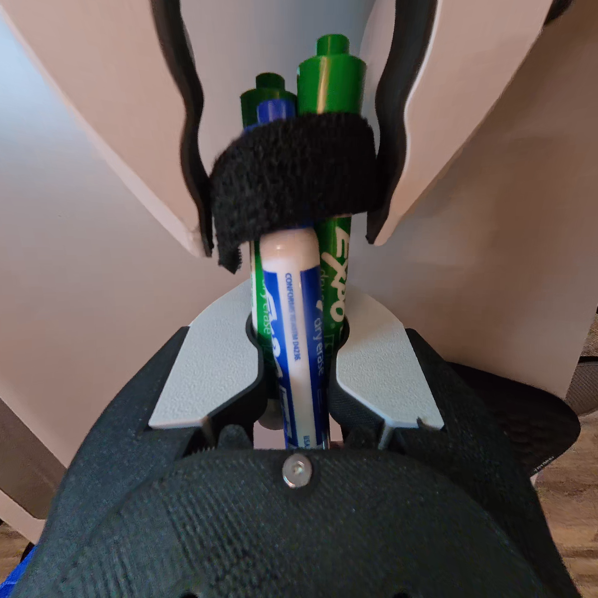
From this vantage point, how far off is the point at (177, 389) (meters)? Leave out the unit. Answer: 0.07
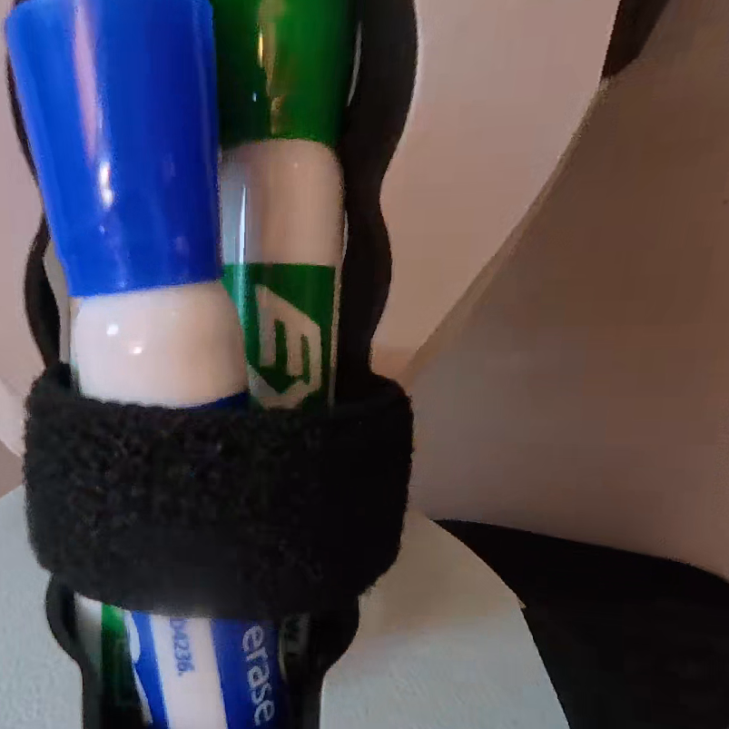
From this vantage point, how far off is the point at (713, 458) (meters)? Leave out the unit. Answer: 0.28
